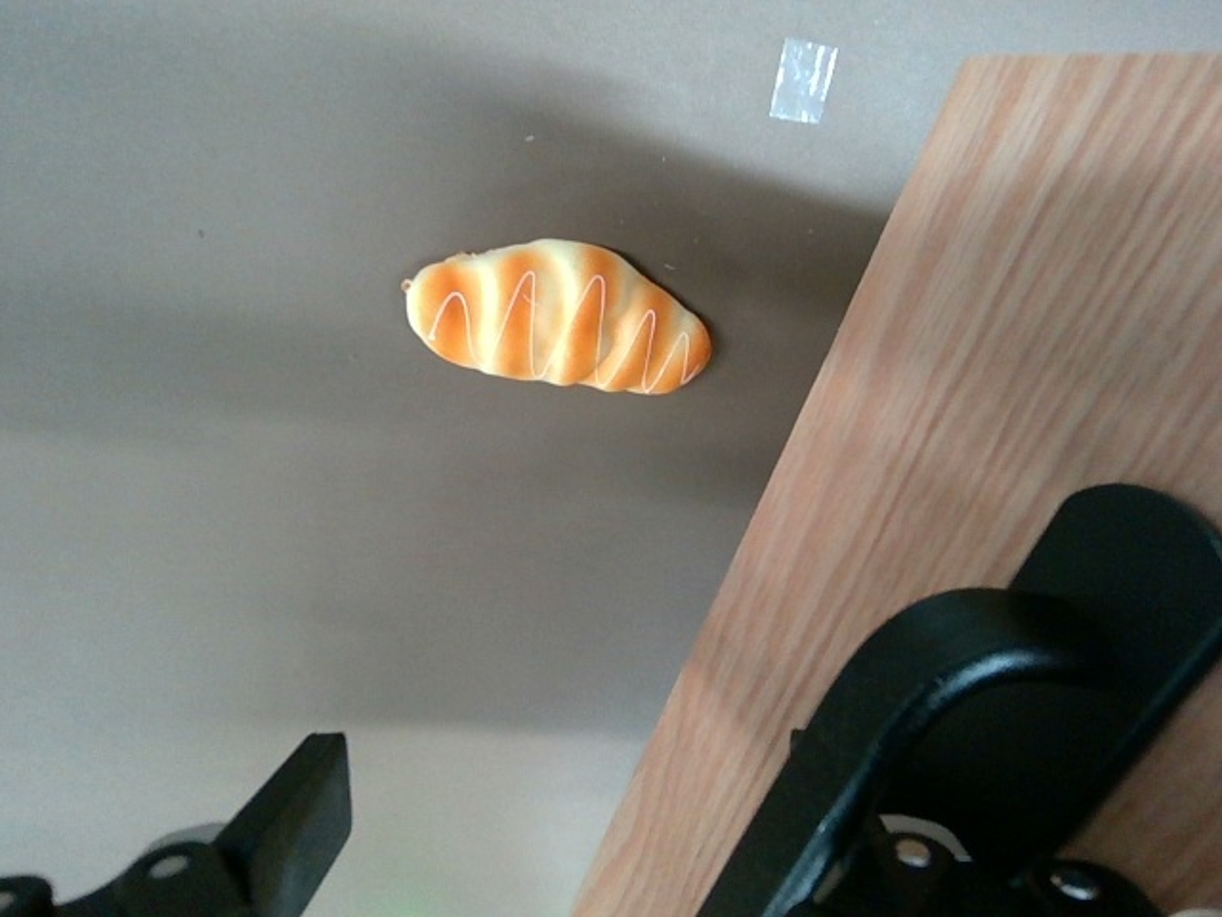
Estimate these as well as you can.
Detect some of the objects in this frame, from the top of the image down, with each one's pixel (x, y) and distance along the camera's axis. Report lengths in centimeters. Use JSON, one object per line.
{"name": "clear tape piece", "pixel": [804, 73], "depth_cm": 31.2}
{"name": "toy bread", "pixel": [556, 312], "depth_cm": 30.0}
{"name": "wooden board", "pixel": [1035, 319], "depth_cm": 12.3}

